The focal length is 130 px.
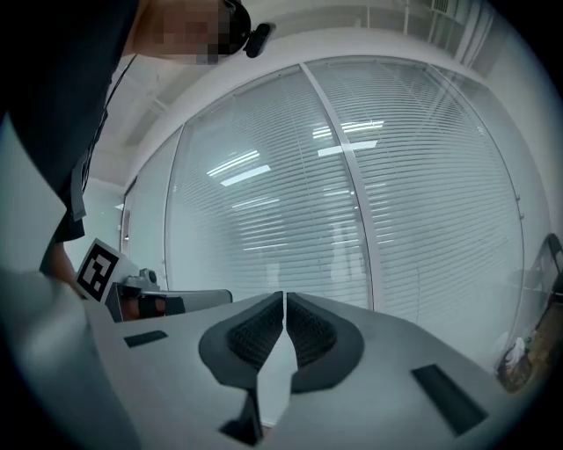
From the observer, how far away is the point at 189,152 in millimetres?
733

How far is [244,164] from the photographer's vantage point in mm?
562

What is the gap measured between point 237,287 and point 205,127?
104.6 centimetres

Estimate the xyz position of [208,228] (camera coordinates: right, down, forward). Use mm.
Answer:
(-356, 4, 581)

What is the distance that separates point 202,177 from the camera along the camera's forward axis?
2.103 feet

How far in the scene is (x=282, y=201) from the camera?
0.486 m

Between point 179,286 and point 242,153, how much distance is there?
0.813 meters

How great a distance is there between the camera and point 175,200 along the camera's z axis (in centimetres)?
70.3

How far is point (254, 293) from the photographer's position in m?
0.478

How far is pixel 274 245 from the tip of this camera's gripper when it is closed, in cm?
37.2

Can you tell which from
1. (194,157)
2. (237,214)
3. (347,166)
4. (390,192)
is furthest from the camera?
(194,157)

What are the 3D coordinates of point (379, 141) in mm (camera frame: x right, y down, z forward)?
(366, -336, 392)

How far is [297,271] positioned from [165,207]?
3.115ft

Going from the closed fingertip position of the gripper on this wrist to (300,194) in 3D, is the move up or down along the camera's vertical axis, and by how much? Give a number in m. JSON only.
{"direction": "up", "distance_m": 0.174}

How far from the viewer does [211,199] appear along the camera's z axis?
597 millimetres

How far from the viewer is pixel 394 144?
37.2 cm

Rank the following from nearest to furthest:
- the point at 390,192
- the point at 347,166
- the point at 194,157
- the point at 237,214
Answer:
the point at 390,192 < the point at 347,166 < the point at 237,214 < the point at 194,157

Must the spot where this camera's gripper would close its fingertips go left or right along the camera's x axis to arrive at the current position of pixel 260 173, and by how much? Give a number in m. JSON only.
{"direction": "left", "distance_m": 0.091}

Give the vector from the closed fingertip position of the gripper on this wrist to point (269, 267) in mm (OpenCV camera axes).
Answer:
(-46, 91, 367)

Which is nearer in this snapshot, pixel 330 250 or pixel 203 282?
pixel 330 250

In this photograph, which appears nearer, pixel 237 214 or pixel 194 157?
pixel 237 214

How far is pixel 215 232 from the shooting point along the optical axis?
566 mm

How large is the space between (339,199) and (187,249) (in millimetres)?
754

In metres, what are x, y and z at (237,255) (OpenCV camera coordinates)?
(-0.192, 0.111, 0.519)

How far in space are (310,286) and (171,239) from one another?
827 millimetres

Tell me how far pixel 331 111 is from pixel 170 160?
119.7 centimetres

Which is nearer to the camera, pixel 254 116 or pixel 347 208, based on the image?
pixel 347 208
